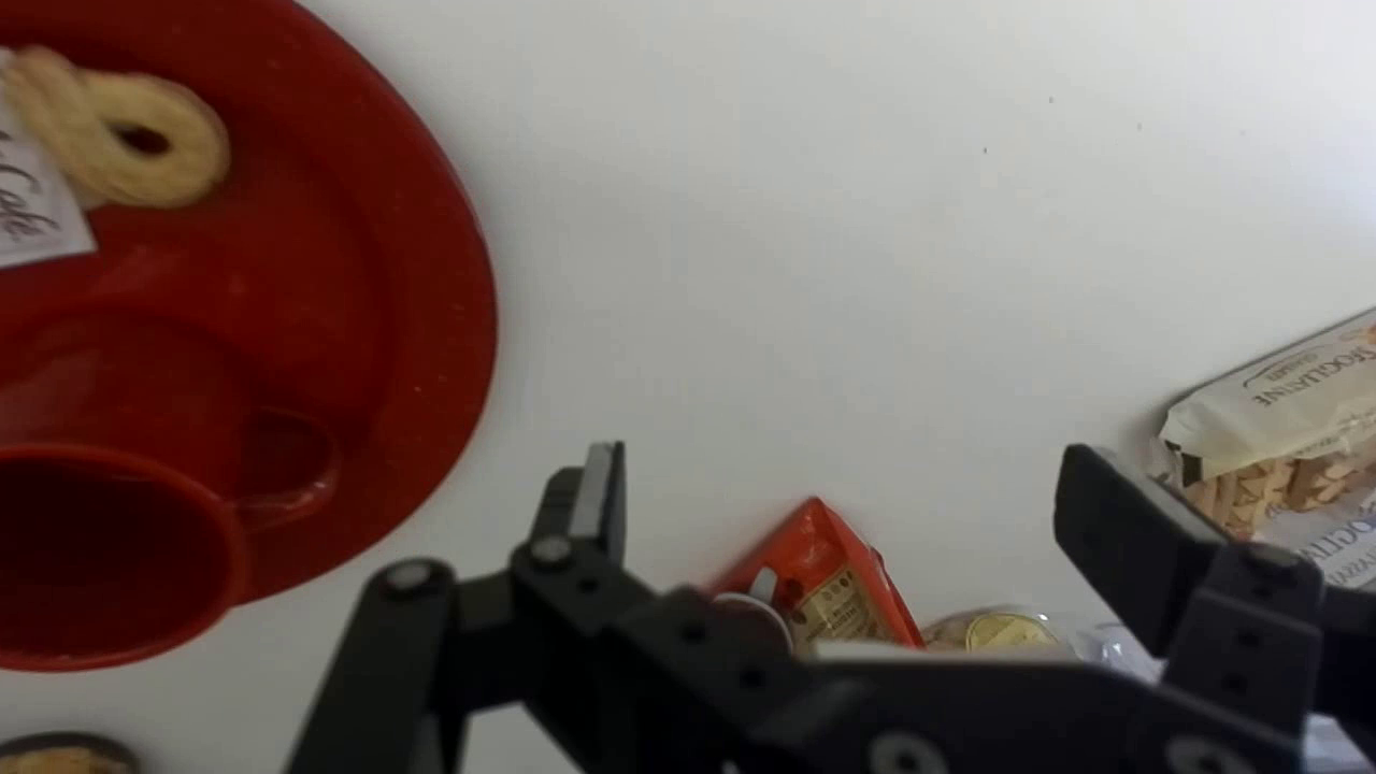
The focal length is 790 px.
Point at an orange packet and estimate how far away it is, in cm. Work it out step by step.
Position in the image: (849, 575)
Endpoints: (794, 636), (876, 551)
Size in the image = sqrt((876 - 794)^2 + (636 - 551)^2) = 118 px
Actual size ≈ 6.2 cm
Distance from the camera = focal length * actual size / size in the image = 790 * 6.2 / 118 = 41.5 cm
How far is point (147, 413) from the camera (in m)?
0.239
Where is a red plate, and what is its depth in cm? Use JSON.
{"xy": [452, 324], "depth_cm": 30.4}
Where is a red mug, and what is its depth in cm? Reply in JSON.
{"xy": [141, 516], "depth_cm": 28.5}
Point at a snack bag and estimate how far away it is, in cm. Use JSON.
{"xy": [1279, 409], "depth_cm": 45.0}
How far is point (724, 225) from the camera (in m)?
0.330
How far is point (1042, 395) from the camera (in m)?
0.441
